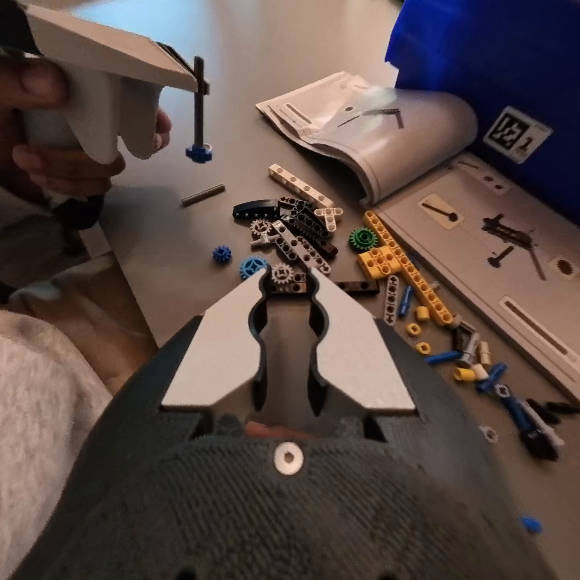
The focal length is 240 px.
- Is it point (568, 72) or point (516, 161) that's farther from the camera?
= point (516, 161)
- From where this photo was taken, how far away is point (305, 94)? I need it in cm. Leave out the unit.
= 27.4
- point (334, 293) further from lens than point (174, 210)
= no
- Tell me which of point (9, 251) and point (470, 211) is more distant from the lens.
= point (9, 251)
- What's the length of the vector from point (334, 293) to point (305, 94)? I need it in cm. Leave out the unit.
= 27.8
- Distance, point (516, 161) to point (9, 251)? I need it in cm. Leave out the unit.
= 161.2
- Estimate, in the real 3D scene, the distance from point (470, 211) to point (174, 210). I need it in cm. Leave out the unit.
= 25.1
